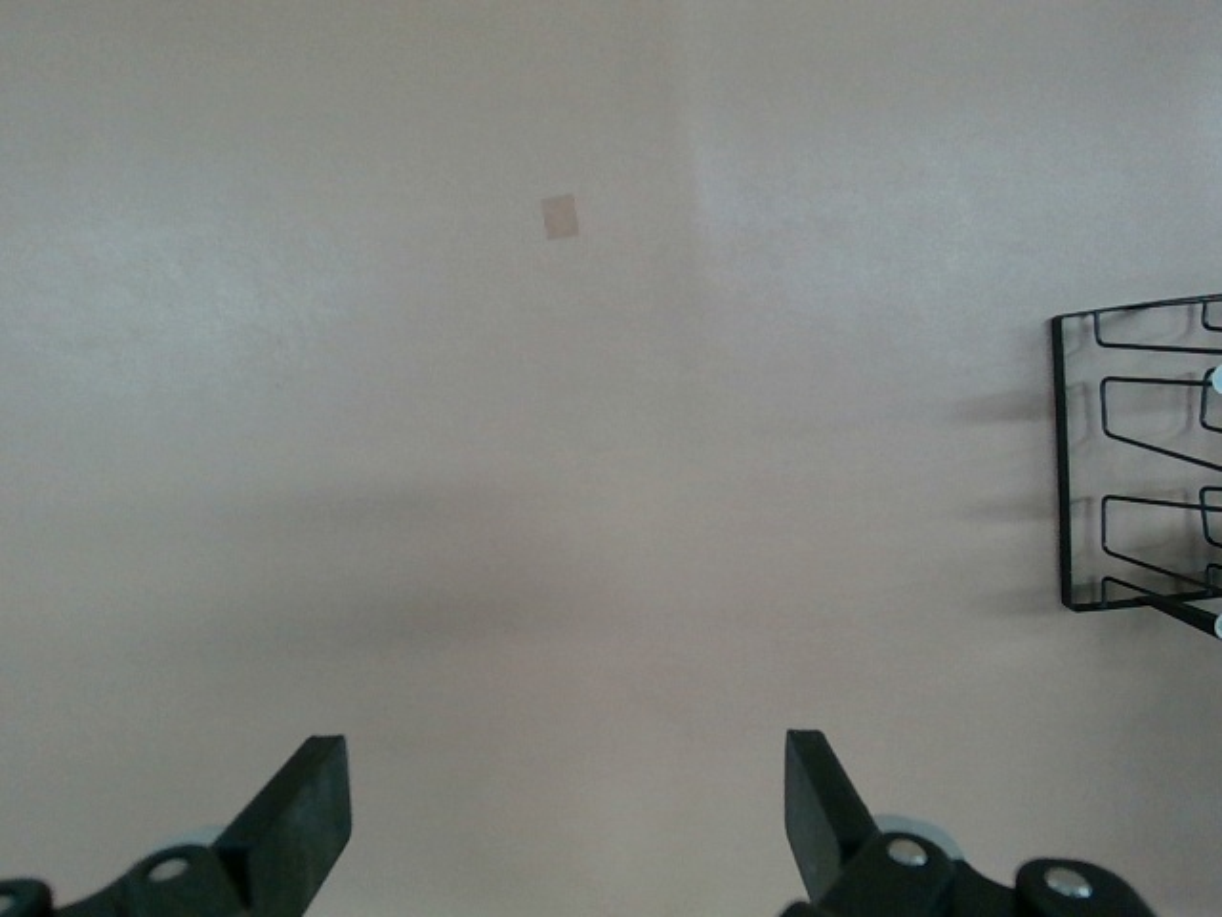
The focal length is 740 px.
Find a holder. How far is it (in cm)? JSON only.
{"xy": [1127, 469], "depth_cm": 55.3}
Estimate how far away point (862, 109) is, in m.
0.523
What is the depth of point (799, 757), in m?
0.138
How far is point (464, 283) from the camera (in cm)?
55.3
